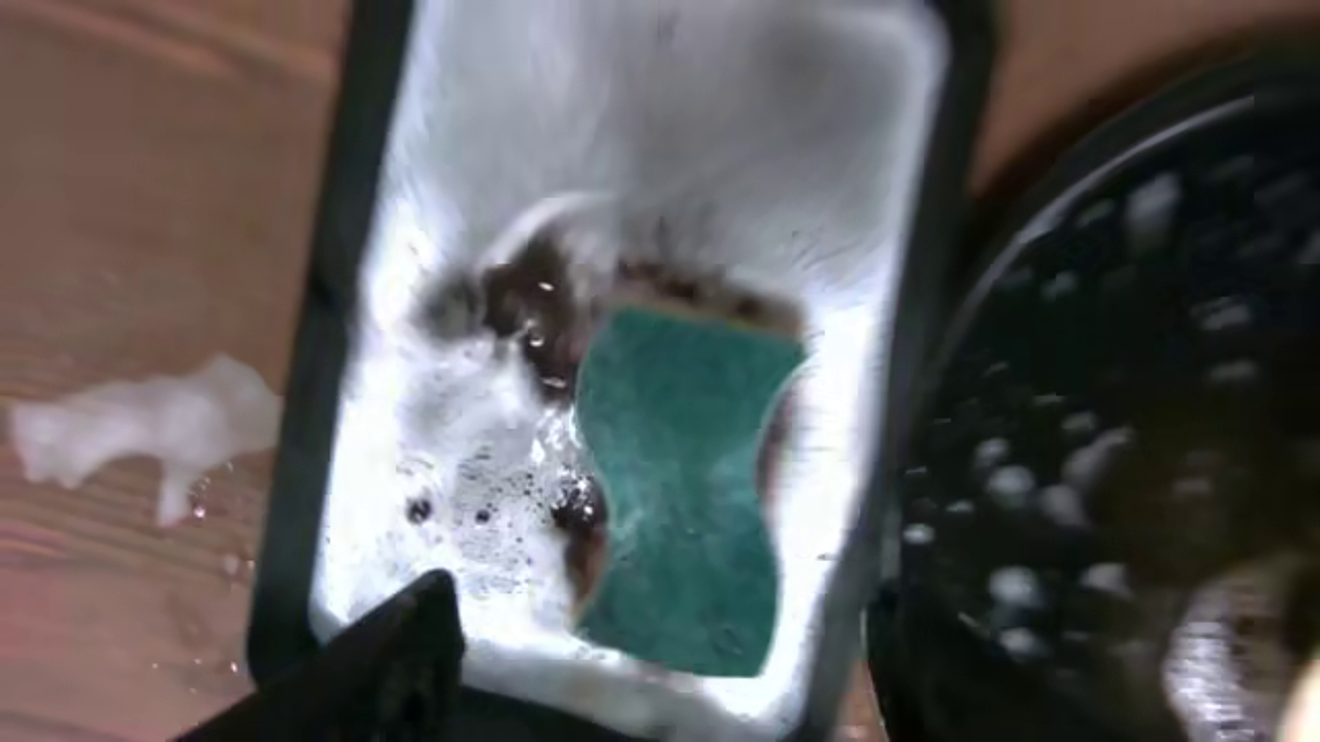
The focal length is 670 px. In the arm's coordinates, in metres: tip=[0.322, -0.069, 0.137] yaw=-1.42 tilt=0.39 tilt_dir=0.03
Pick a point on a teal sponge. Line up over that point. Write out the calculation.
Teal sponge: at (681, 485)
Spot straight below the gripper: (643, 449)
Offset right in the picture: about 0.013 m
Offset up in the picture: about -0.012 m
Picture right, in the arm's axes = (cos(yaw), sin(yaw)) = (cos(-1.42), sin(-1.42)) = (0.150, -0.989)
Picture up, in the arm's axes = (-sin(yaw), cos(yaw)) = (0.989, 0.150)
Move = offset right * picture right + offset up * picture up = 0.013 * (0.150, -0.989) + (-0.012) * (0.989, 0.150) = (-0.010, -0.015) m
Goal = tip + move = (0.322, -0.069) + (-0.010, -0.015) = (0.312, -0.084) m
Distance to move = sqrt((-0.010)^2 + (-0.015)^2) = 0.018 m
Lined up before moving (within 0.02 m)? 0.018 < 0.02, so yes
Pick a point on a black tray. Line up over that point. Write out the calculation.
Black tray: at (1116, 413)
Spot straight below the gripper: (643, 449)
Offset right in the picture: about 0.172 m
Offset up in the picture: about 0.009 m
Picture right, in the arm's axes = (cos(yaw), sin(yaw)) = (cos(-1.42), sin(-1.42)) = (0.150, -0.989)
Picture up, in the arm's axes = (-sin(yaw), cos(yaw)) = (0.989, 0.150)
Move = offset right * picture right + offset up * picture up = 0.172 * (0.150, -0.989) + 0.009 * (0.989, 0.150) = (0.035, -0.169) m
Goal = tip + move = (0.322, -0.069) + (0.035, -0.169) = (0.357, -0.238) m
Distance to move = sqrt(0.035^2 + (-0.169)^2) = 0.173 m
Lined up before moving (within 0.02 m)? 0.173 >= 0.02, so no
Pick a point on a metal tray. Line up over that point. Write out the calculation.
Metal tray: at (867, 124)
Spot straight below the gripper: (643, 449)
Offset right in the picture: about 0.075 m
Offset up in the picture: about 0.107 m
Picture right, in the arm's axes = (cos(yaw), sin(yaw)) = (cos(-1.42), sin(-1.42)) = (0.150, -0.989)
Picture up, in the arm's axes = (-sin(yaw), cos(yaw)) = (0.989, 0.150)
Move = offset right * picture right + offset up * picture up = 0.075 * (0.150, -0.989) + 0.107 * (0.989, 0.150) = (0.117, -0.058) m
Goal = tip + move = (0.322, -0.069) + (0.117, -0.058) = (0.439, -0.127) m
Distance to move = sqrt(0.117^2 + (-0.058)^2) = 0.131 m
Lined up before moving (within 0.02 m)? 0.131 >= 0.02, so no
